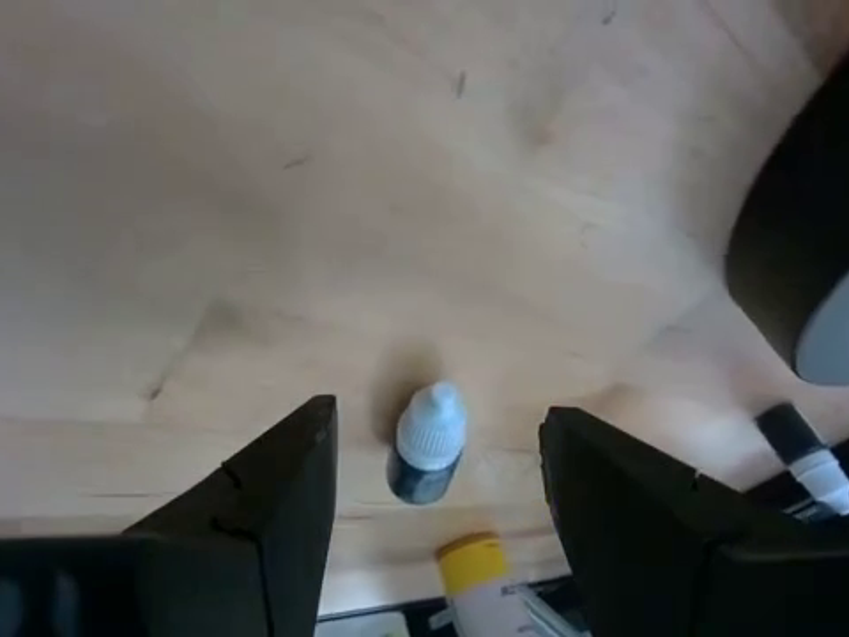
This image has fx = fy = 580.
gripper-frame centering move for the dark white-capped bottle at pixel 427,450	left: 0.2cm and down: 2.4cm
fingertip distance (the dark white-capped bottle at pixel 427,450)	3.7cm
